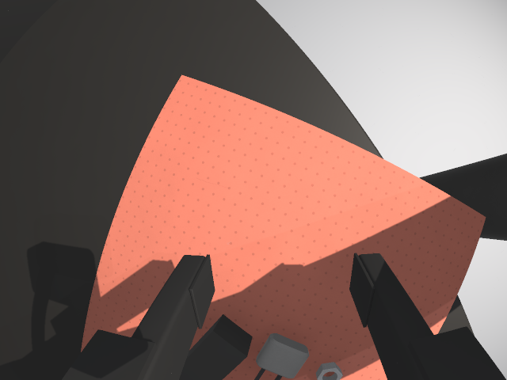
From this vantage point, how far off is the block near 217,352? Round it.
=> I'd say 14 cm.
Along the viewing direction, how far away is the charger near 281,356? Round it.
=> It's roughly 14 cm from the lens.
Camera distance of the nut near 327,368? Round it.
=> About 15 cm.
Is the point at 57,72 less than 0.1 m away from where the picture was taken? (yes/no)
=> No.
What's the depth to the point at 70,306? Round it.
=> It's 18 cm away.
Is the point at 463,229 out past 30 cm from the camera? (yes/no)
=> No.
